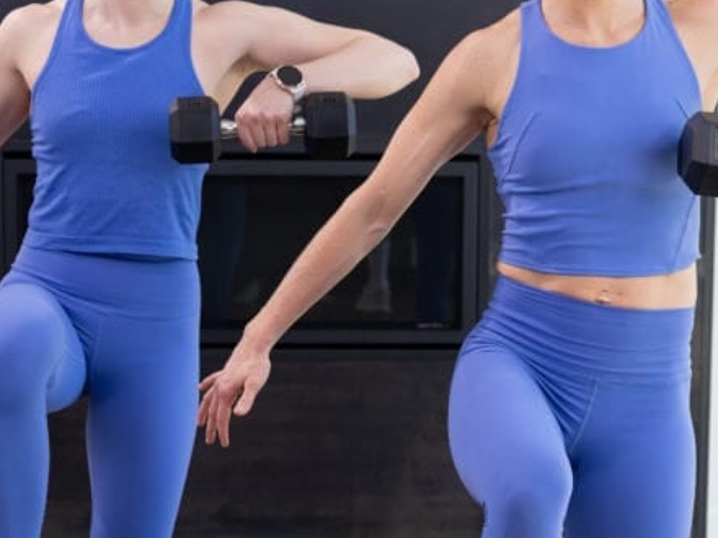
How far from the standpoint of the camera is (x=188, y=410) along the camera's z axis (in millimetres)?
2972

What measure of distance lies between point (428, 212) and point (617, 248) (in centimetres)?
192

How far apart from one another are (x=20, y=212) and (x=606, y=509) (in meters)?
2.30

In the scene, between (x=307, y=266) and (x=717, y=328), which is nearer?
(x=307, y=266)

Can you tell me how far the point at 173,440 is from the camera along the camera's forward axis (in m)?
2.95

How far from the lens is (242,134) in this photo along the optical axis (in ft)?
9.06

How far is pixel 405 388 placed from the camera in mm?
4722

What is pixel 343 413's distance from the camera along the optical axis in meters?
4.73

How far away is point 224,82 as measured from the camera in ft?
9.75

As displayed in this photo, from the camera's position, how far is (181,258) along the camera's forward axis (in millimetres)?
2960

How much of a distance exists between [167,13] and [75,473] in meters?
2.08

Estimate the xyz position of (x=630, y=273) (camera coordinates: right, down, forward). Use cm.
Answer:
(39, 1, 266)

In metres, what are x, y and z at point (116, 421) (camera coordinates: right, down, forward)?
(-0.39, 0.24, 2.92)

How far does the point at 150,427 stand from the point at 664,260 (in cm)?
86

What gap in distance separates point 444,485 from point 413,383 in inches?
11.0

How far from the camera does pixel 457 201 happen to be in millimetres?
4558

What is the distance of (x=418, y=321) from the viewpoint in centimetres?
463

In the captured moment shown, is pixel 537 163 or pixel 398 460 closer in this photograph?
pixel 537 163

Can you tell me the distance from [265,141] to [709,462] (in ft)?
8.52

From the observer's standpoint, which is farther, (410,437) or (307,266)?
(410,437)

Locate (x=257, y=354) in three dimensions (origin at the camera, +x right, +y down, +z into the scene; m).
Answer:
(-0.15, 0.13, 2.74)
